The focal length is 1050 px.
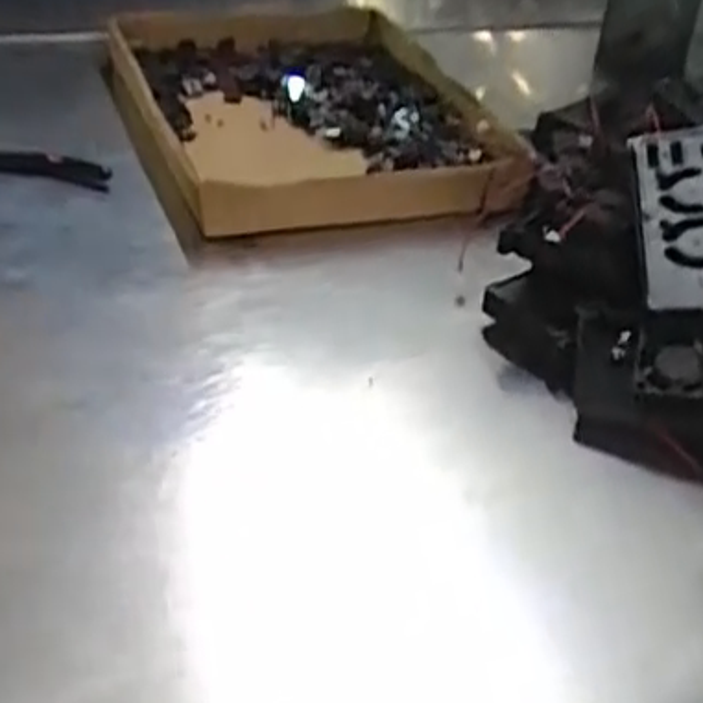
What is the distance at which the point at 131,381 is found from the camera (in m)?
0.534

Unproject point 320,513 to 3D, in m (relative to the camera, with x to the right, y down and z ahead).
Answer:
(-0.014, 0.074, 0.475)

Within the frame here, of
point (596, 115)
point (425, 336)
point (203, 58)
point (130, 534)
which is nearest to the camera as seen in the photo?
point (130, 534)

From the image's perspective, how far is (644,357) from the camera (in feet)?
1.732

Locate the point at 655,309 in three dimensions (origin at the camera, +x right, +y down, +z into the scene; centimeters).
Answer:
(15.4, -2.1, 53.1)

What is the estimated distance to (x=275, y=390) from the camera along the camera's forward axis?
0.549m

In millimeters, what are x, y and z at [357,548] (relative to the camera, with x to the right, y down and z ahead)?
(3, 90, 476)

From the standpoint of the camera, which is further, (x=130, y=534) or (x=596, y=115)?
(x=596, y=115)

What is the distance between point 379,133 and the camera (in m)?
0.774

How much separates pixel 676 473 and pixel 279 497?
0.631 feet

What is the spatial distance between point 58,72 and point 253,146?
18.8cm

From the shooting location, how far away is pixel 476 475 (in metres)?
0.508

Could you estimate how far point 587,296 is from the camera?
56.9cm

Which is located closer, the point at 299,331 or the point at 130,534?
the point at 130,534

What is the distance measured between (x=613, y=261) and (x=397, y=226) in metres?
0.165

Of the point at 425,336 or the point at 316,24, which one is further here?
the point at 316,24

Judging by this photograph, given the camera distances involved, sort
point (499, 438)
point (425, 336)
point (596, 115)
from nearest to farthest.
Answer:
1. point (499, 438)
2. point (425, 336)
3. point (596, 115)

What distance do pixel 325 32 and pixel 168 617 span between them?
59.0cm

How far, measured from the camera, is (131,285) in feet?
2.043

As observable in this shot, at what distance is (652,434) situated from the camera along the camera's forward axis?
20.22 inches

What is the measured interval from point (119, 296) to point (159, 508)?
0.199 meters

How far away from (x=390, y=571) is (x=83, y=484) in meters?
0.145

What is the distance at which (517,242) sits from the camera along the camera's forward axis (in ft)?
1.920
